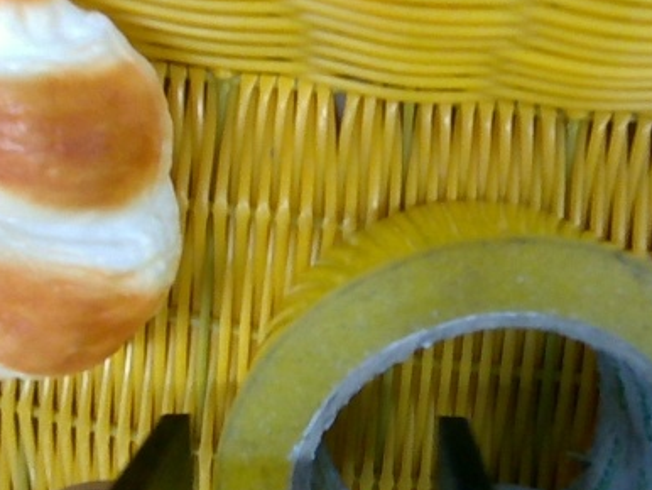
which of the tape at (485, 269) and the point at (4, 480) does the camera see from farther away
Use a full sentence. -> Seen from the camera, of the tape at (485, 269) and the point at (4, 480) the further one is the point at (4, 480).
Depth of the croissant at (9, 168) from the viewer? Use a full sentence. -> The croissant at (9, 168) lies at roughly 12.0 centimetres from the camera.
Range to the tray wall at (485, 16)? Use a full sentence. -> From the lens, the tray wall at (485, 16) is about 12.6 centimetres away.
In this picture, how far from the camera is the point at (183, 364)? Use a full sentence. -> In this image, the depth of the point at (183, 364) is roughly 17.9 centimetres.
